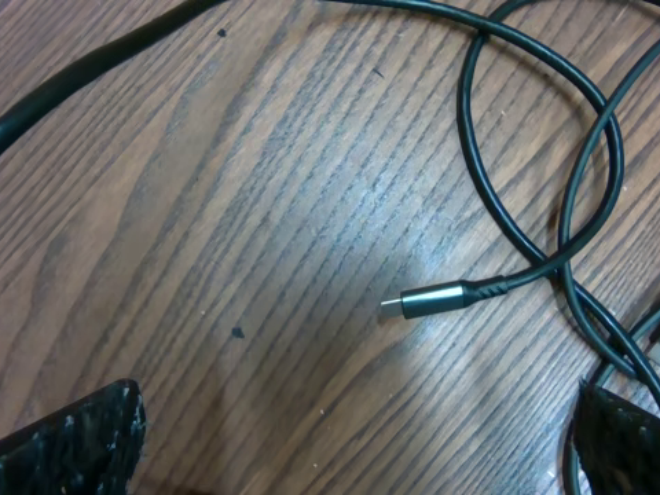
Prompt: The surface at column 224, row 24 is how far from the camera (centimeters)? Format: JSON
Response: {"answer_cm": 18.5}

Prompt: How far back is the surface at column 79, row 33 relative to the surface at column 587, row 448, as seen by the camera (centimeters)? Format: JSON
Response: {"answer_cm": 10.3}

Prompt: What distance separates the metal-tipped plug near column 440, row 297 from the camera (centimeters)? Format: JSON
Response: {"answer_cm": 14.6}

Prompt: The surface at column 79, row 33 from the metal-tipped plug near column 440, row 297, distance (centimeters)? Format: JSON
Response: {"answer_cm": 17.9}

